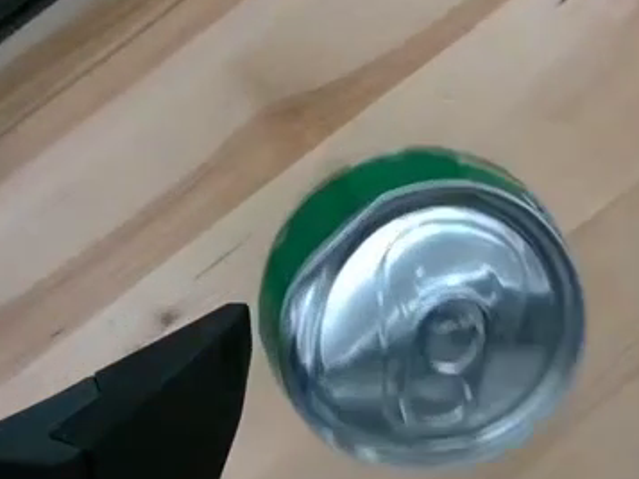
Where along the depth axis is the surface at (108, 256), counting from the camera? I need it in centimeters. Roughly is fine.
Somewhere near 23 cm.
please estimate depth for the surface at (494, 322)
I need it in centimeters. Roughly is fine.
Approximately 10 cm.
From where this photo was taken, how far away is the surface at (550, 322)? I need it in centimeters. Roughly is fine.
Its depth is about 10 cm.
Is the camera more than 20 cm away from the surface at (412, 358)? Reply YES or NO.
NO.
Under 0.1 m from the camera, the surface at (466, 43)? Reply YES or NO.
NO.
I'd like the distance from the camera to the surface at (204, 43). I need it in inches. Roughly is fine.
About 9 in from the camera.
